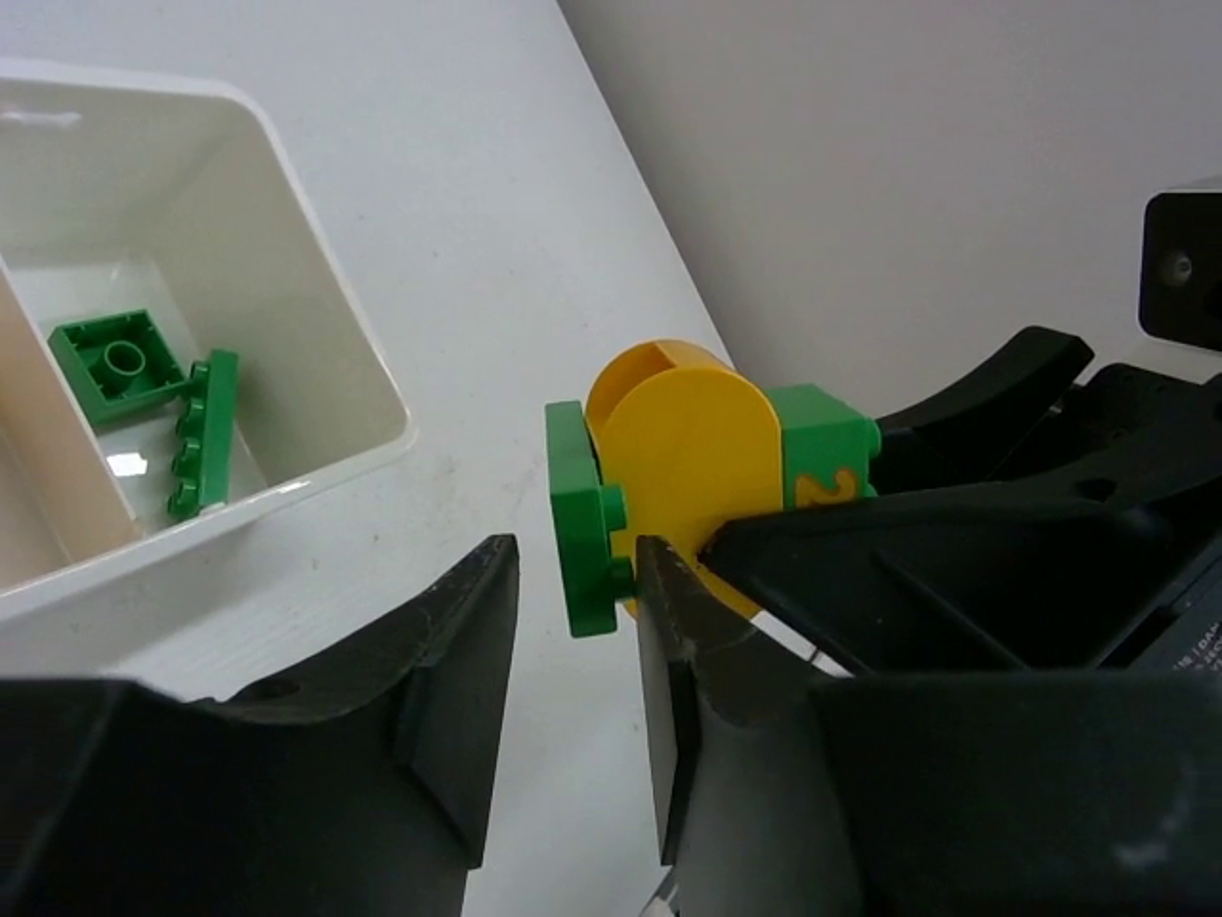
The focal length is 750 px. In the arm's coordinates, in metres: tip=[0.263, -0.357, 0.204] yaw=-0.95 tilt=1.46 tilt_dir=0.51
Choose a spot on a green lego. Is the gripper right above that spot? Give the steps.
Green lego: pixel (587, 507)
Going straight down, the gripper lands at: (585, 550)
Error right in the image ≈ -0.007 m
Error up in the image ≈ 0.004 m
Image right, in the arm's axes = (cos(yaw), sin(yaw)) = (cos(-0.95), sin(-0.95)) = (0.582, -0.813)
Image up, in the arm's axes = (-sin(yaw), cos(yaw)) = (0.813, 0.582)
Move = error right · image right + error up · image up = -0.007 · (0.582, -0.813) + 0.004 · (0.813, 0.582) = (-0.001, 0.008) m
Target = tip + move = (0.263, -0.357) + (-0.001, 0.008) = (0.262, -0.349) m
Length of the move = √((-0.001)² + 0.008²) = 0.008 m
Lined up (within 0.02 m)? 0.008 < 0.02, so yes
